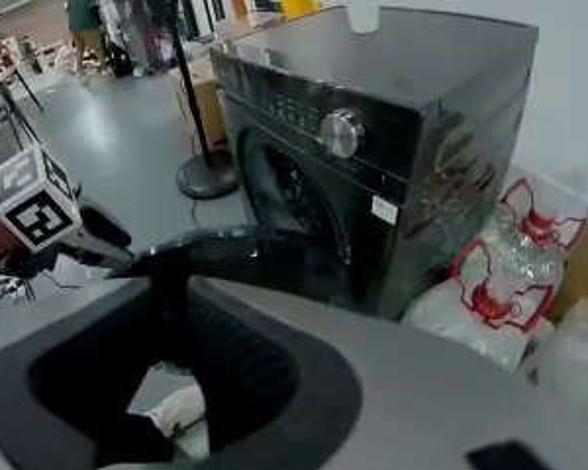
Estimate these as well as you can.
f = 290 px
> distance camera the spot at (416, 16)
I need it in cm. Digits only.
60.2
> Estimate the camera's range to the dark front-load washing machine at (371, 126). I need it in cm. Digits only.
37.1
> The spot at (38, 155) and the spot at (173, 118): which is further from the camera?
spot at (173, 118)
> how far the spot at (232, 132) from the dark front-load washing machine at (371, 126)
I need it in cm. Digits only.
48.4
